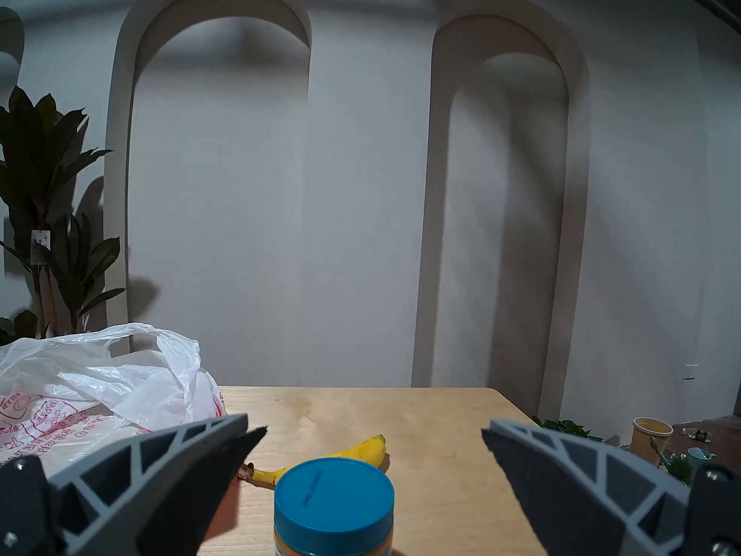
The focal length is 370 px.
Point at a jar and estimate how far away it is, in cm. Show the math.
Pixel: (331, 503)
Edge pixels: (275, 545), (390, 545)
Apparent size = 390 - 275 = 115 px
Actual size: about 6.7 cm
Depth = focal length * actual size / apparent size = 370 * 6.7 / 115 = 21.6 cm
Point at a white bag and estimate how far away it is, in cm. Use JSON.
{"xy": [53, 400], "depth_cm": 43.0}
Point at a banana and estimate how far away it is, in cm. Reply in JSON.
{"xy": [378, 451], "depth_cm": 38.0}
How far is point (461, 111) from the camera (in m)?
1.65
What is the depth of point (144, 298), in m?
1.59
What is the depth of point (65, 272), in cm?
124.2
